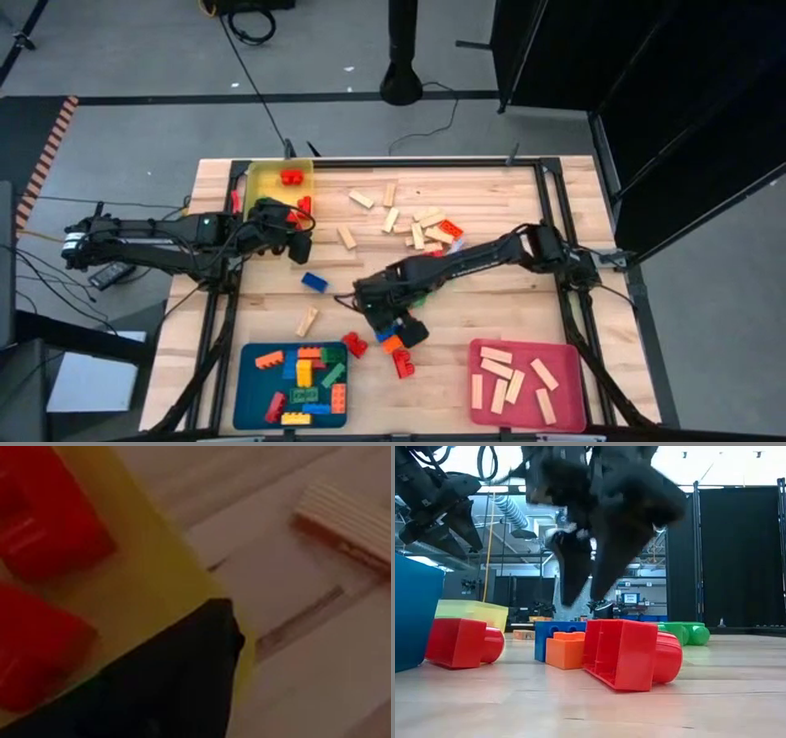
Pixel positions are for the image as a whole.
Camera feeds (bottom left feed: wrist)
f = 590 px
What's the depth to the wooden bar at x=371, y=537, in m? 0.260 m
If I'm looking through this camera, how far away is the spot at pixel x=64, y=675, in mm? 242 mm
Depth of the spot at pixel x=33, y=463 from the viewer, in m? 0.247 m
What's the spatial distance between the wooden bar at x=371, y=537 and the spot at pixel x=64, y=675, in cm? 14.1 cm
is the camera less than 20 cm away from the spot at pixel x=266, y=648 no
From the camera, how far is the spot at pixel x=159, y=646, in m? 0.087 m
